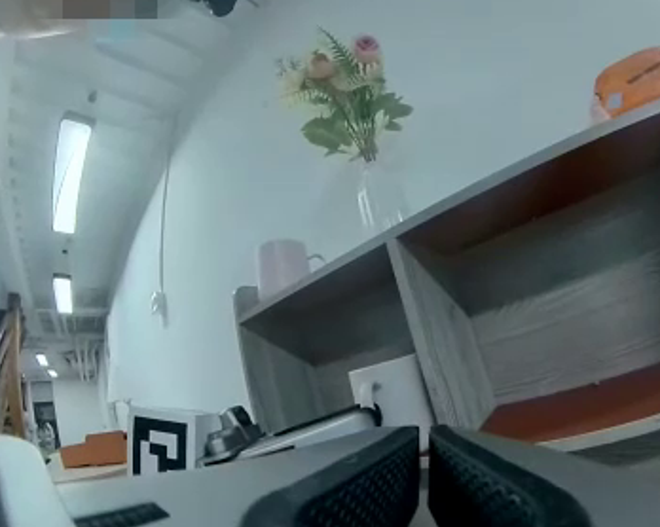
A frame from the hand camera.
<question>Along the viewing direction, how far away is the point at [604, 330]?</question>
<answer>20.3 centimetres</answer>
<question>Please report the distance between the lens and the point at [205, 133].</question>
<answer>124.0 centimetres</answer>
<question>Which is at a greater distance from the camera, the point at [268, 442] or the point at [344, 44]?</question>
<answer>the point at [344, 44]</answer>
